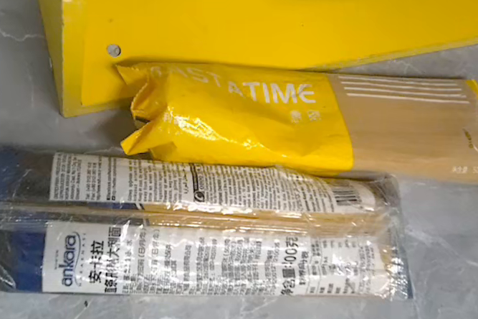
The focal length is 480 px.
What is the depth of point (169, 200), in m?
0.282
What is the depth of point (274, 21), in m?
0.382
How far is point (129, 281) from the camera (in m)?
0.274
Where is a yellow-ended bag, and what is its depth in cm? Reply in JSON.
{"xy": [219, 115], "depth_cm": 29.7}
